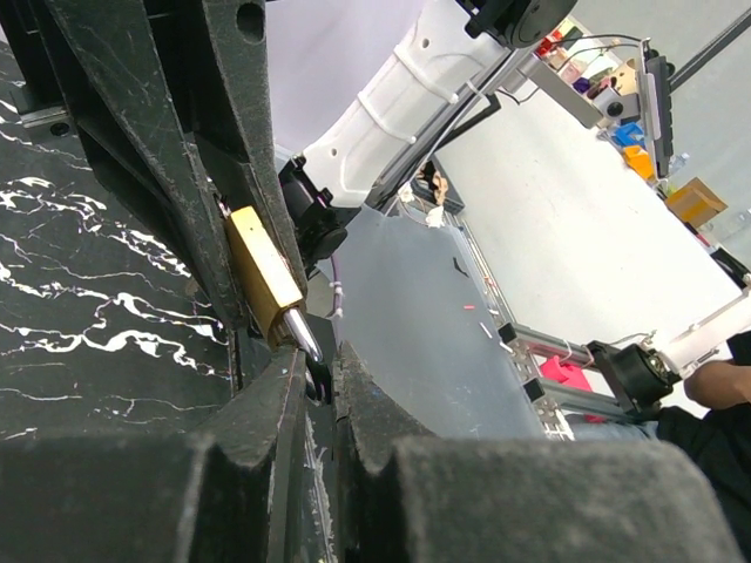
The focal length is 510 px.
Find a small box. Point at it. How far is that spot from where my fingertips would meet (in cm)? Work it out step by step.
Where the fingertips would meet: pixel (317, 346), depth ≈ 14.9 cm
Small box: pixel (695, 204), depth ≈ 212.2 cm
Ahead = object depth − fingertip depth = 212.2 − 14.9 = 197.3 cm
Right of the fingertips ≈ 156.8 cm
Down from the fingertips ≈ -36.4 cm
Total distance = √(ahead² + right² + down²) = √(197.3² + 156.8² + (-36.4)²) = 254.6 cm
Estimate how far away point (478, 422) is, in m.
0.667
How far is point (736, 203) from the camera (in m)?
2.120
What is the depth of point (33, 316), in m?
0.398
